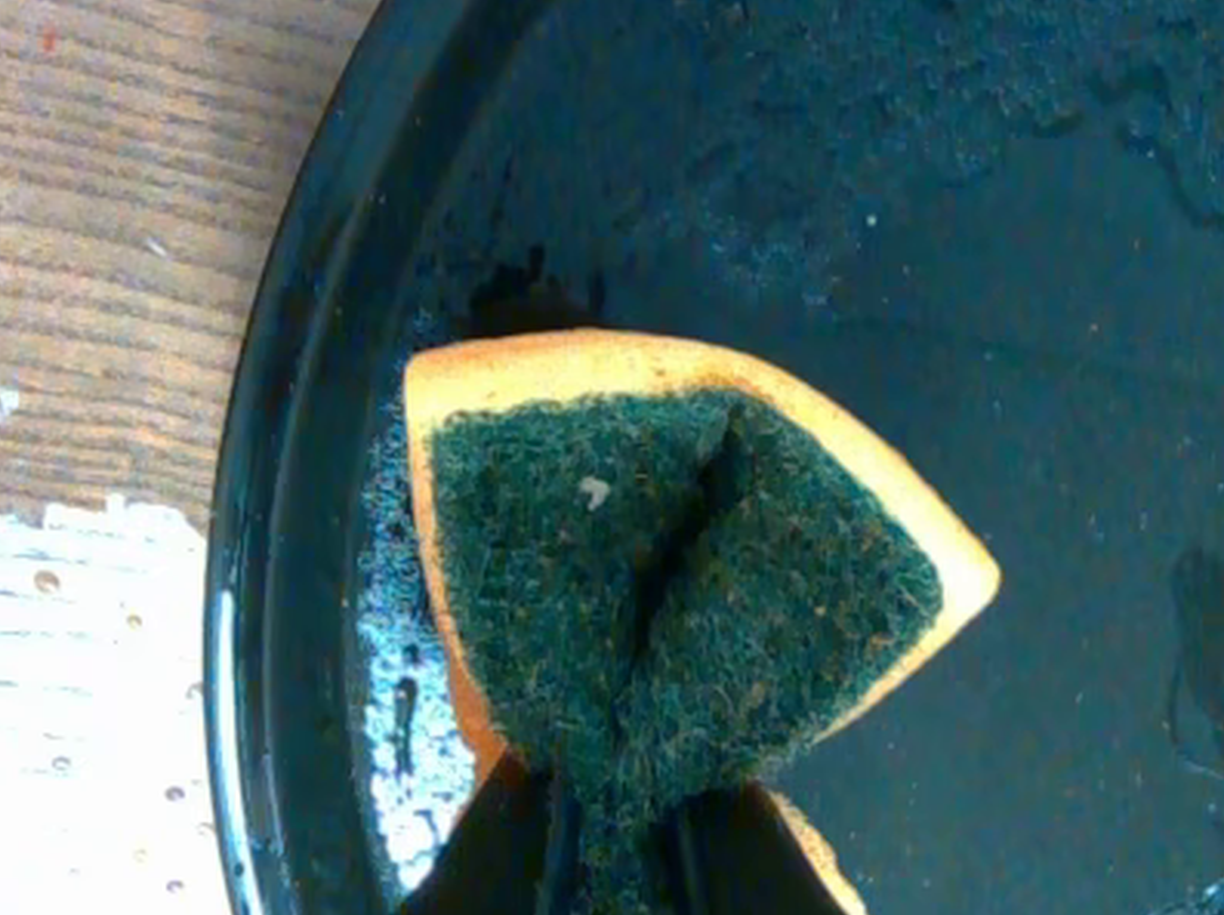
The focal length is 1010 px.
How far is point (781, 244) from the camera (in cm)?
15.2
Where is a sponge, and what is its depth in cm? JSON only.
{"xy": [710, 571], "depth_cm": 8.9}
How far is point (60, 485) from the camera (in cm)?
14.0
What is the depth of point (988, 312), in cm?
16.0
